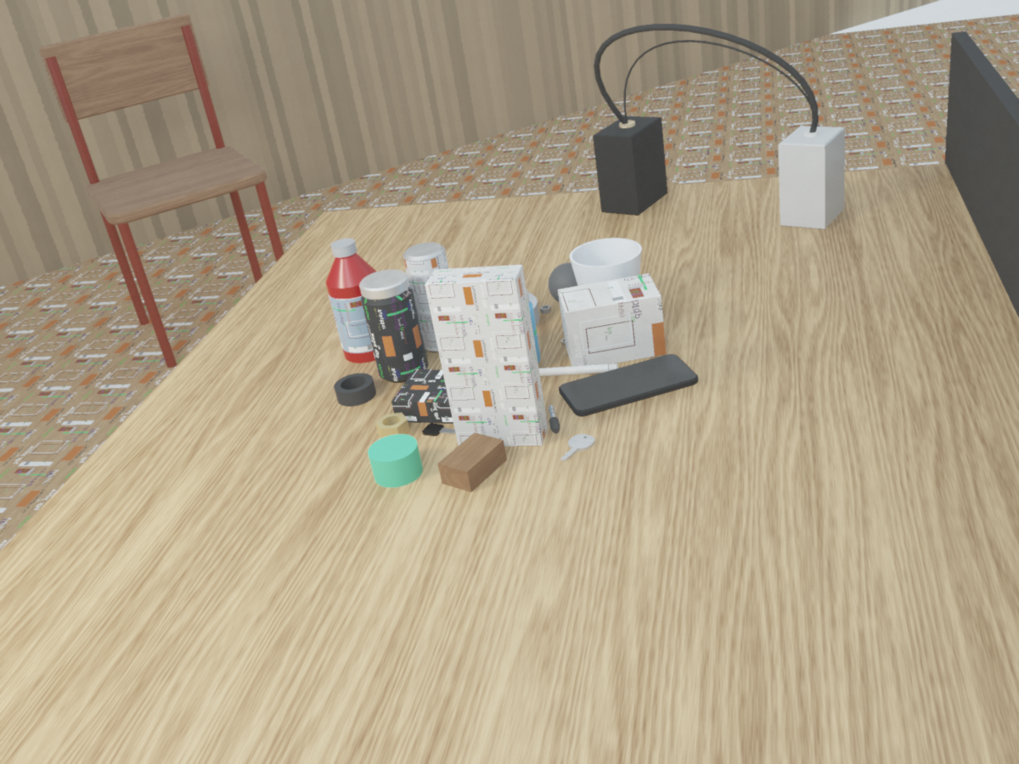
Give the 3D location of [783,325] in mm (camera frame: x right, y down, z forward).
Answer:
(332, -68, 1263)

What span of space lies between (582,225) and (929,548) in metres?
0.901

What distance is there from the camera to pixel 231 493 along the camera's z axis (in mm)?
1119

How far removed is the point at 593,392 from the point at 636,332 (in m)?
0.103

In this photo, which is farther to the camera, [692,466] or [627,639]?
[692,466]

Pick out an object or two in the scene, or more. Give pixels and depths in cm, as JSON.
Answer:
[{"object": "jar", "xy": [393, 324], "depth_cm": 123.8}, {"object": "box", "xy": [488, 353], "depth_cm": 106.4}]

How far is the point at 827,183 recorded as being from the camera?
57.85 inches

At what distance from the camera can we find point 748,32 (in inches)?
195.19

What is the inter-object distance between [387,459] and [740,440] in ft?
1.185

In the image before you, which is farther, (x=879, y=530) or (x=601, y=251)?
(x=601, y=251)

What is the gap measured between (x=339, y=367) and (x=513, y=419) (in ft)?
1.103

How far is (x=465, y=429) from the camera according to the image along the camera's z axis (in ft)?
3.668

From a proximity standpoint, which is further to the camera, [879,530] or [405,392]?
[405,392]

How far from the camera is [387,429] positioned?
3.794ft

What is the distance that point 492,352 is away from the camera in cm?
106.3

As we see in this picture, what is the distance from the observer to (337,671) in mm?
857

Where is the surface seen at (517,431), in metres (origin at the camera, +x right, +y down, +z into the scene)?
(0.009, 0.053, 1.106)

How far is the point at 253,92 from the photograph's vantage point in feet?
12.935
